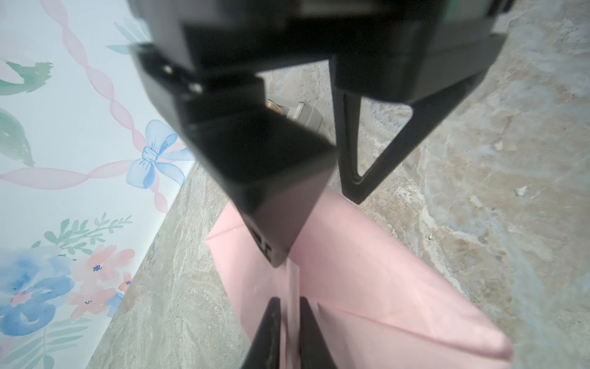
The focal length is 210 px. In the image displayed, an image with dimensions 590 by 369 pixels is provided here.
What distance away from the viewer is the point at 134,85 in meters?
0.40

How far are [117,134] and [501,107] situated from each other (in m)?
0.57

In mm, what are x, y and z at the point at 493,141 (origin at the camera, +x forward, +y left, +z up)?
(186, -183, 39)

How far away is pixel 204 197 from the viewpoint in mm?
401

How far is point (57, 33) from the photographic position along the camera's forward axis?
0.33 meters

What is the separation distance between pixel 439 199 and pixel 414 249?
0.164ft

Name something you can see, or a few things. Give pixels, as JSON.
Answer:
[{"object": "thin clear strip", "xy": [292, 287]}]

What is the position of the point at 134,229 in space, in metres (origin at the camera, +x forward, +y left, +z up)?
(0.450, 0.341, -0.085)

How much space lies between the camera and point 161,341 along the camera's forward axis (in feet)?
1.05

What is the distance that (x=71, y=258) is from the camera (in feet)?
1.27

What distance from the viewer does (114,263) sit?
17.18 inches

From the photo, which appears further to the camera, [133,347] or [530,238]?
[133,347]

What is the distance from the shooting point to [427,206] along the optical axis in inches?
7.63

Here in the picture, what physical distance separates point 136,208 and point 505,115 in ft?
1.96

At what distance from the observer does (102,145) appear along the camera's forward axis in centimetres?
38.7

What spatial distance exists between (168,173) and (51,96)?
208 millimetres

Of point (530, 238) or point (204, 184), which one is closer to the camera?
point (530, 238)

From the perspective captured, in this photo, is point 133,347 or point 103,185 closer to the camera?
point 133,347
